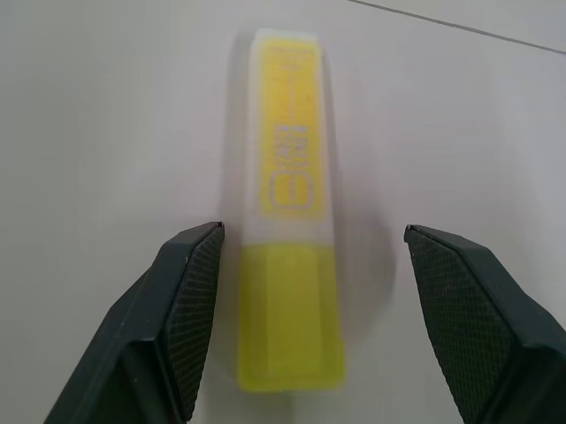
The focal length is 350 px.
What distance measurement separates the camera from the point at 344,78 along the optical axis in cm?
12.8

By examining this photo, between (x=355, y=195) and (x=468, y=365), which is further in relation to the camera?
(x=355, y=195)

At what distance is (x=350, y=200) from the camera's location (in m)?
0.112

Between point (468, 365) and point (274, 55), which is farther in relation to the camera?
point (274, 55)

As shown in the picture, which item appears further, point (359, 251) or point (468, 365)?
point (359, 251)

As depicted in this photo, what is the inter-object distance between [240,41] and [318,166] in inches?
2.38

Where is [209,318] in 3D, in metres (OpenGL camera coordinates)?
(-0.015, -0.023, -0.075)

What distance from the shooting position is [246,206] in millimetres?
93

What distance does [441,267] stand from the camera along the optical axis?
0.080m

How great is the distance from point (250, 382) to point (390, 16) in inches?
5.96

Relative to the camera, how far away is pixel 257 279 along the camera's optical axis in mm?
86

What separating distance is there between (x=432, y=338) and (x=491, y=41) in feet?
0.483

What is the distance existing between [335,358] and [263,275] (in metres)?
0.026

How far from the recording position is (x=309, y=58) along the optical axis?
11.3cm

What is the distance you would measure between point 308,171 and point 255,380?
0.055m

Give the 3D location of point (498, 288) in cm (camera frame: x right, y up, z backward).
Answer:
(4.0, -1.4, -6.3)

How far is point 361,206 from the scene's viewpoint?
0.112 metres

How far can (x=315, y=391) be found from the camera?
0.090 m

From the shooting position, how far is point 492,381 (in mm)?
61

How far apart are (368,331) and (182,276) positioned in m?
0.058

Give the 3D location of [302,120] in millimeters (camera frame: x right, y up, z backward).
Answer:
(7, 27, -104)
